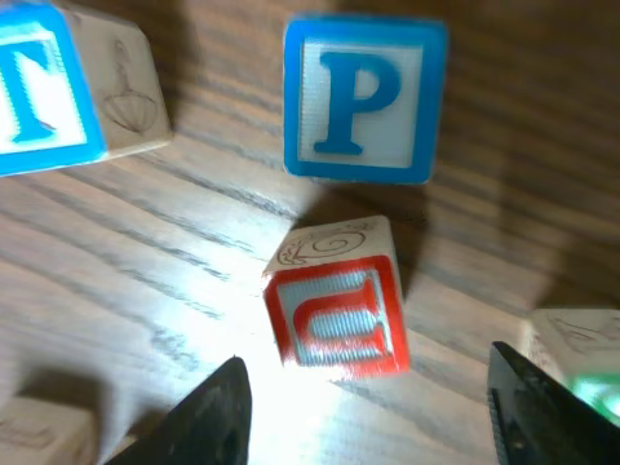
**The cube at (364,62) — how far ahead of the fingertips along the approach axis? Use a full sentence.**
Depth-wise, along the approach, the cube at (364,62) lies in front of the fingers by 0.012 meters.

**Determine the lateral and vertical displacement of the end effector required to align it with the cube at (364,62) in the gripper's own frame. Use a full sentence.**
The in-plane displacement from the gripper axis to the cube at (364,62) amounts to 0.002 meters right and 0.067 meters up.

